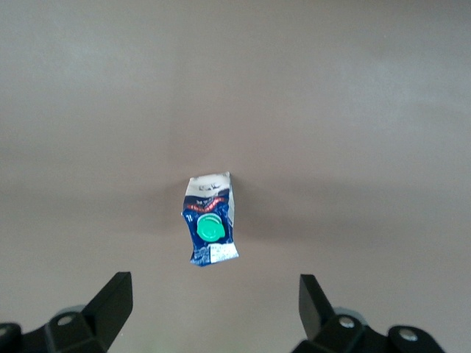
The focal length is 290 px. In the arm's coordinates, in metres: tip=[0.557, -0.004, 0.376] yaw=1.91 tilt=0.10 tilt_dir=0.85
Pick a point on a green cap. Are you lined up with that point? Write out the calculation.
Green cap: at (210, 229)
Where the gripper would land: (219, 169)
Gap right in the picture ≈ -0.012 m
Gap up in the picture ≈ -0.040 m
Picture right, in the arm's axes = (cos(yaw), sin(yaw)) = (cos(1.91), sin(1.91)) = (-0.333, 0.943)
Picture up, in the arm's axes = (-sin(yaw), cos(yaw)) = (-0.943, -0.333)
Move = gap right × picture right + gap up × picture up = -0.012 × (-0.333, 0.943) + (-0.040) × (-0.943, -0.333) = (0.042, 0.002) m
Goal = tip + move = (0.557, -0.004) + (0.042, 0.002) = (0.599, -0.002) m
Distance to move = √(0.042² + 0.002²) = 0.042 m
Lined up (within 0.02 m)? 0.042 ≥ 0.02, so no
